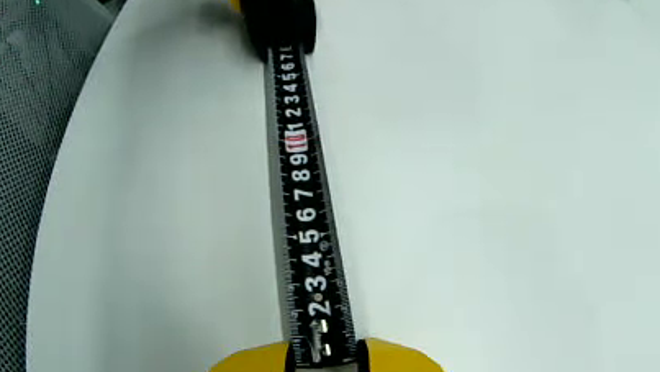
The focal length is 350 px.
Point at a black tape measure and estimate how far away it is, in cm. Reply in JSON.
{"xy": [307, 228], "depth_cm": 14.5}
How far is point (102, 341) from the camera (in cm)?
12.3
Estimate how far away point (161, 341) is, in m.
0.124
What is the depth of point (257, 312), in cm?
13.0
